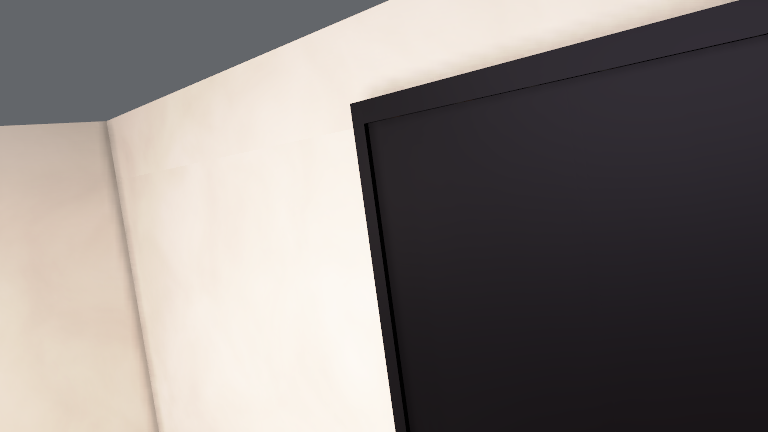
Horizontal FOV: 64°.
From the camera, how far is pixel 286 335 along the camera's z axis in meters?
1.459

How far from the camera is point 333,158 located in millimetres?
1233

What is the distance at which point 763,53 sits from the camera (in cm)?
64.6

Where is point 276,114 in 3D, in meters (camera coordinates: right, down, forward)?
(-0.235, -0.222, 1.353)

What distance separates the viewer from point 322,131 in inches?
49.03

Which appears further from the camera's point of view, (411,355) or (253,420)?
(253,420)

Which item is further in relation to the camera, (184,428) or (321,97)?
(184,428)

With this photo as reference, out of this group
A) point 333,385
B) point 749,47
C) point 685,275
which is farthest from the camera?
point 333,385

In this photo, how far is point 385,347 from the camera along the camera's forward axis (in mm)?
1143

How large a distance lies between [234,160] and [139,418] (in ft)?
3.686

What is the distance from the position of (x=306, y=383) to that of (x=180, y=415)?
78.4 cm

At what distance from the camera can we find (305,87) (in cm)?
126.4

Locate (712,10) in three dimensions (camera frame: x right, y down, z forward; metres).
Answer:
(0.353, -0.221, 0.665)

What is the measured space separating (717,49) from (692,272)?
0.254m

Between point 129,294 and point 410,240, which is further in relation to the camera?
point 129,294

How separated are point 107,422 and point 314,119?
140.4 centimetres

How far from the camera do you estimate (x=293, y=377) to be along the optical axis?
1.465 m

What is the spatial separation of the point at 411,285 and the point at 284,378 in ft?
1.876

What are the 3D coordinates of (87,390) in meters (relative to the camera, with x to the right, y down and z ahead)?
(-0.958, 0.564, 2.003)

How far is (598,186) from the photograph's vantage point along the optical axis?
80.1cm

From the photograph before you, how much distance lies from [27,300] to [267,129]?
1073 mm

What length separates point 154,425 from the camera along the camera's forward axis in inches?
84.47

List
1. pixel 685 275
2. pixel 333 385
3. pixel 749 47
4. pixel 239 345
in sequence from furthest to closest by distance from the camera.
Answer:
pixel 239 345 > pixel 333 385 > pixel 685 275 > pixel 749 47
